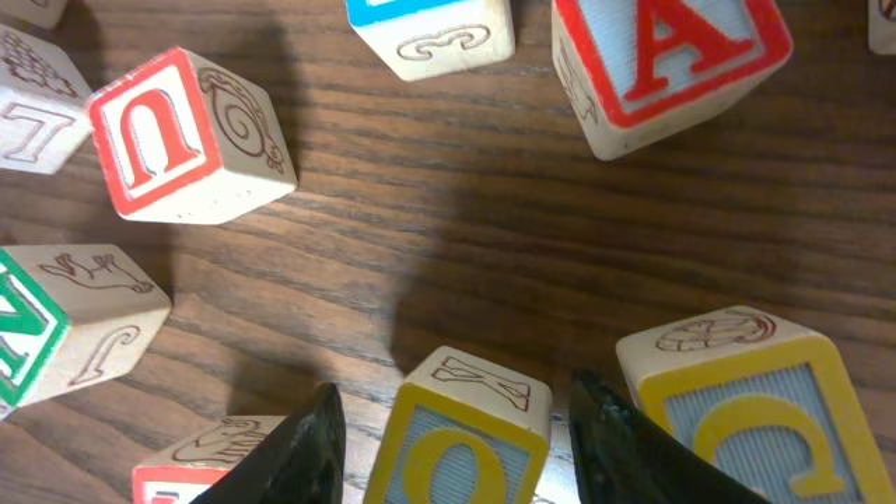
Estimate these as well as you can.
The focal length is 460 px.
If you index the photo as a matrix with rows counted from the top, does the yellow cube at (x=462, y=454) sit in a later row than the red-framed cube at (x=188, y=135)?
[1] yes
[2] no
[1] yes
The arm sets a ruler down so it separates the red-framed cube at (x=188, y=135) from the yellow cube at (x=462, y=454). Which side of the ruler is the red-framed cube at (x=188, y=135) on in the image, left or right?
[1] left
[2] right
[1] left
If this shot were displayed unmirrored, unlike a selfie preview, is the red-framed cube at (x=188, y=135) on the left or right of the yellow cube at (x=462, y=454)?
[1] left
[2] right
[1] left
